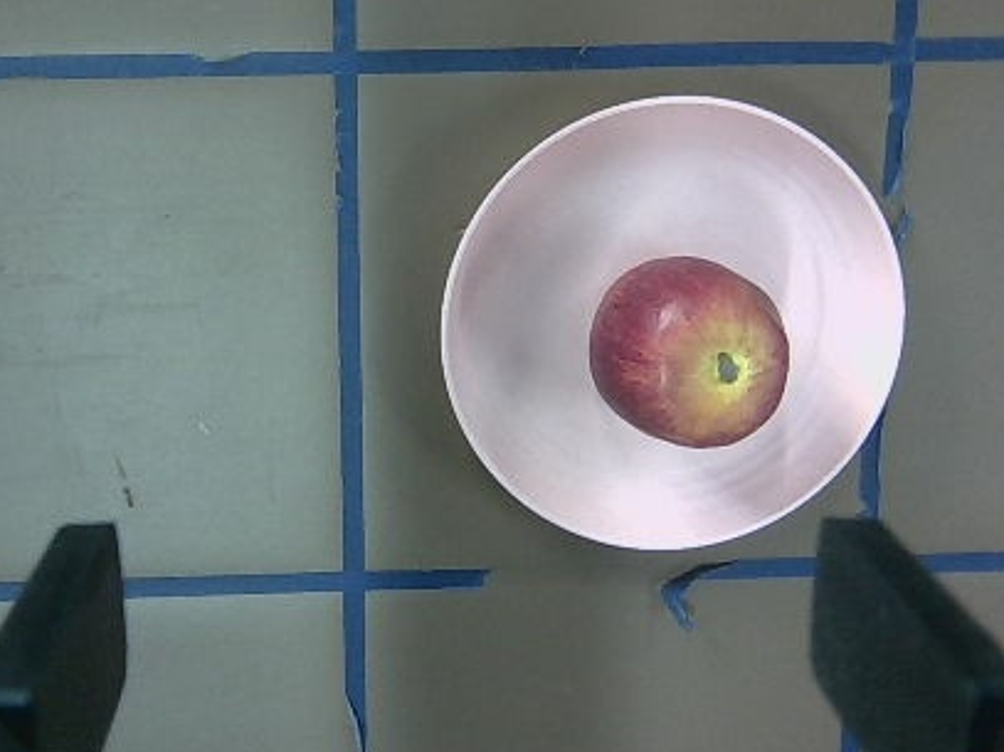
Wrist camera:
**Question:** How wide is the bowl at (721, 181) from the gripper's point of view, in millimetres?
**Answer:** Approximately 194 mm.

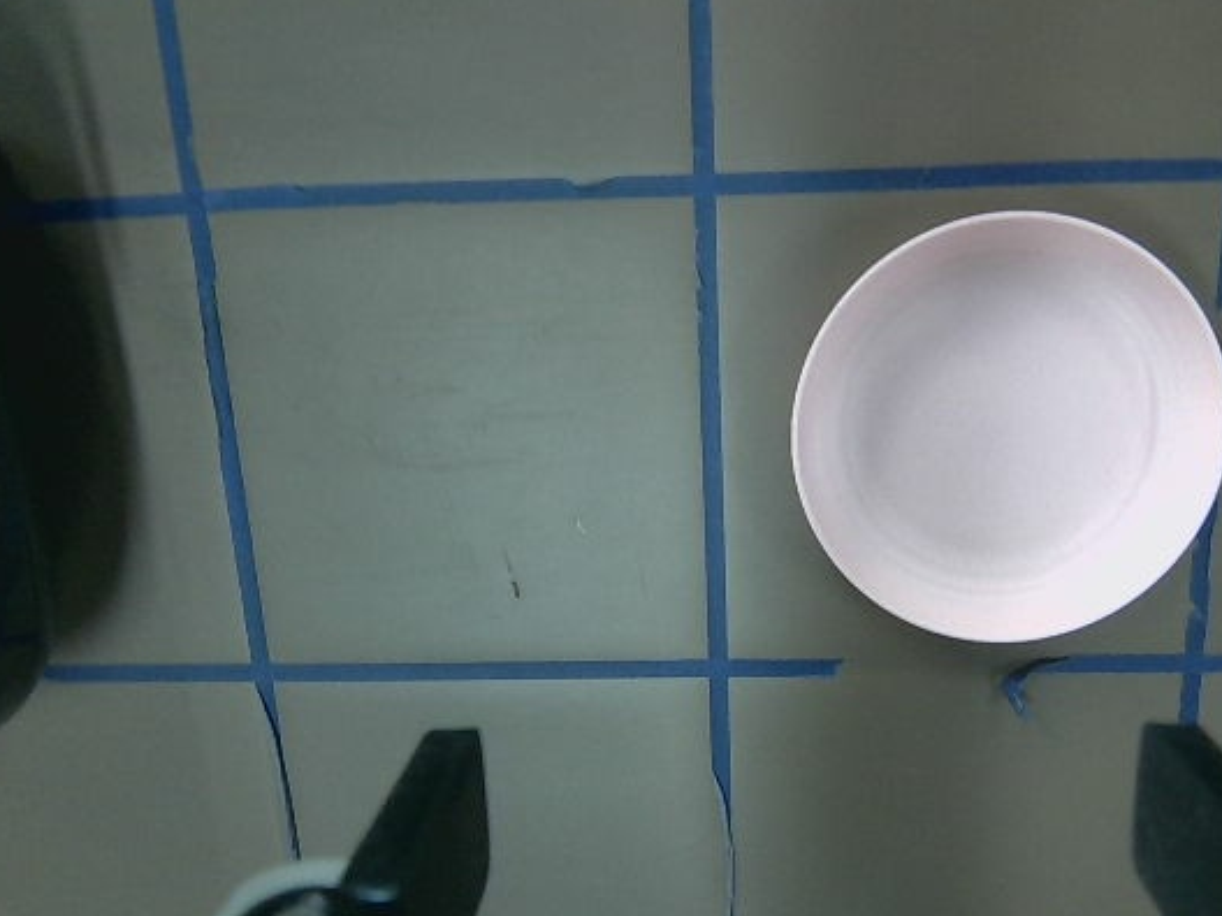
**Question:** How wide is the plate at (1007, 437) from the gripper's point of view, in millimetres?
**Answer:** Approximately 195 mm.

